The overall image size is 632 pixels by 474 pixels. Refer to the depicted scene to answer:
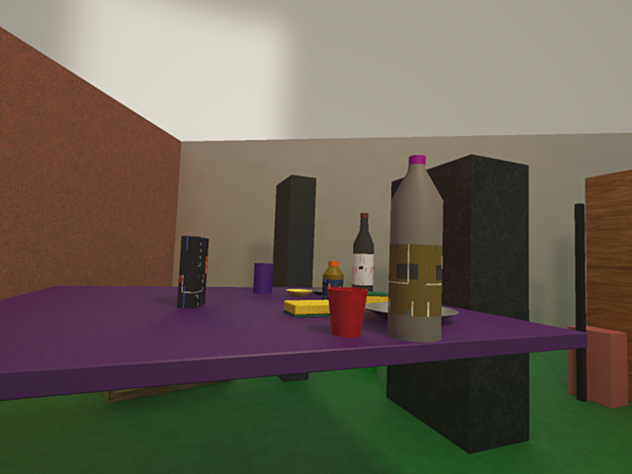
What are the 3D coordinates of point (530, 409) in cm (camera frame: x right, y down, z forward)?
(133.8, 107.7, 215.6)

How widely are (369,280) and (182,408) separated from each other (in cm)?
148.5

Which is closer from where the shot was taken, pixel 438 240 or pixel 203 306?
pixel 438 240

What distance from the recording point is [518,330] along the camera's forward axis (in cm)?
67.9

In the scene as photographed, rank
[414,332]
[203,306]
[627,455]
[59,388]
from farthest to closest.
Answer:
[627,455] → [203,306] → [414,332] → [59,388]

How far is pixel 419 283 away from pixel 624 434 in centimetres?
223.4

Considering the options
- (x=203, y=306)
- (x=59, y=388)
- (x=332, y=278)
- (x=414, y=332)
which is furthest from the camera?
(x=332, y=278)

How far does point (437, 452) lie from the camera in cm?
162.7

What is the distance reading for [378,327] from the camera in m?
0.66

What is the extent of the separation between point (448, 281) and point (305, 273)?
3.562 feet

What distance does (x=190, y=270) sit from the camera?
2.647 feet

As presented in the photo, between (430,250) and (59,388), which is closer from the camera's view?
(59,388)

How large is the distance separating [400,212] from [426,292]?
136 millimetres

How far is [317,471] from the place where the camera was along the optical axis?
56.94 inches

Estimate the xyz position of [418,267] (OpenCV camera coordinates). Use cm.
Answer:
(16.4, 4.9, 55.4)

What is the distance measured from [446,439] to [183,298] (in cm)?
161.6

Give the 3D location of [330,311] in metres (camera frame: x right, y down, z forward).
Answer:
(0.024, 0.125, 0.577)

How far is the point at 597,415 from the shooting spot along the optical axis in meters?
2.10

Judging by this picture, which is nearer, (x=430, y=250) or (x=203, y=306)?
(x=430, y=250)

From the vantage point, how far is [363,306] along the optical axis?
569mm

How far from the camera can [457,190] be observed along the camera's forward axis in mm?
1785

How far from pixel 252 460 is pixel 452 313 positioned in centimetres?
124.3

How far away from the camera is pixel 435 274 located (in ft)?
1.83
